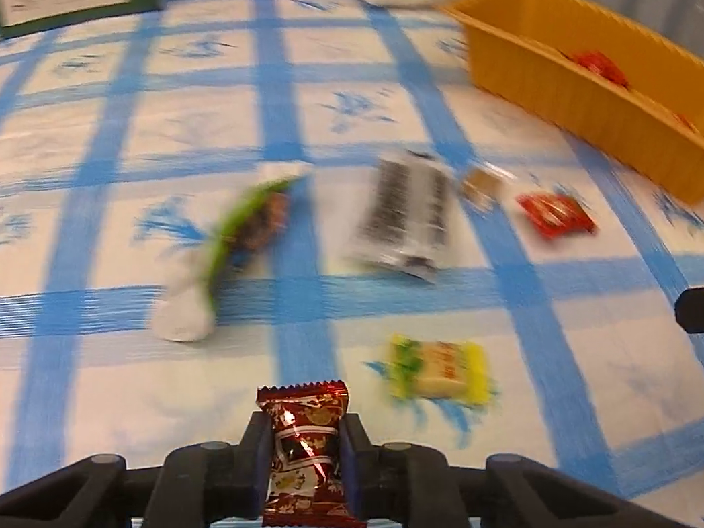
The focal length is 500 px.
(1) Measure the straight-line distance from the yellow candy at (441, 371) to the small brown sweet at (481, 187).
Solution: 13.4 cm or so.
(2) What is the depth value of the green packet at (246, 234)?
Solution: It's about 23.6 cm away.
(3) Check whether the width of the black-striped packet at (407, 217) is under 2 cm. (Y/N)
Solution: N
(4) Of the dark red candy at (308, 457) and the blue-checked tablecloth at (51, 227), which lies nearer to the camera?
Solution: The dark red candy, I think.
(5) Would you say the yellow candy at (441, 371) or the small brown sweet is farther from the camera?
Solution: I'd go with the small brown sweet.
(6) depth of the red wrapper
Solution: Maybe 26.4 cm.
